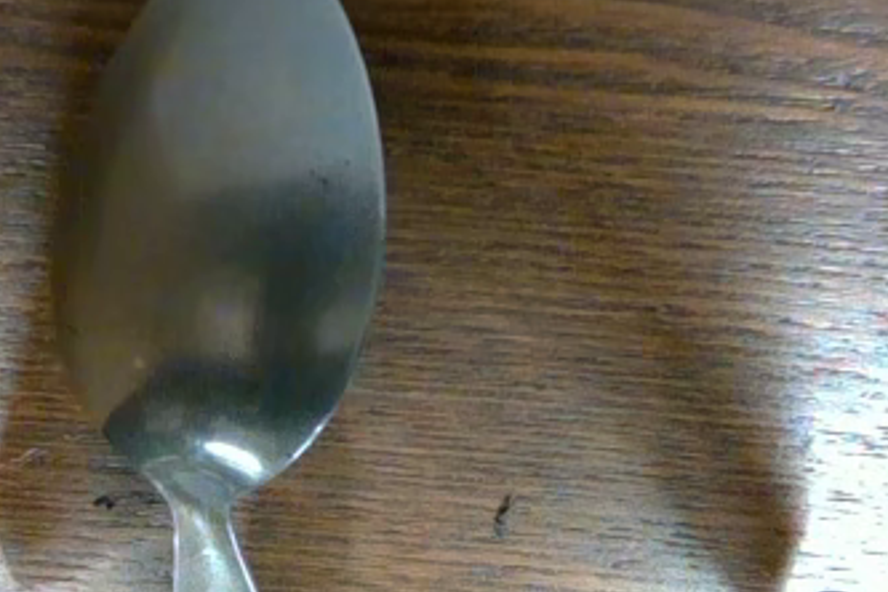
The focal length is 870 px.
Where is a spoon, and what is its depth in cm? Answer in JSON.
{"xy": [222, 220], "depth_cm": 7.2}
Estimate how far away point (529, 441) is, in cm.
9.0
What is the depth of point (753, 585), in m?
0.10
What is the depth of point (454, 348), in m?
0.09
